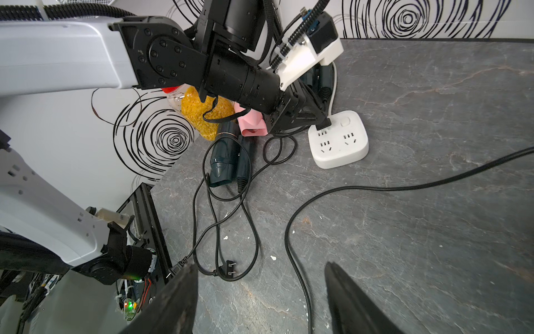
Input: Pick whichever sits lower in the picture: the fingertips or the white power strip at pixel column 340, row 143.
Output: the fingertips
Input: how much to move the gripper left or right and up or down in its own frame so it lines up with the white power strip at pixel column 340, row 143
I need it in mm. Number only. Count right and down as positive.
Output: (139, 28)
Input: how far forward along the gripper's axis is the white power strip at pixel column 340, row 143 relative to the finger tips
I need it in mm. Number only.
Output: 257
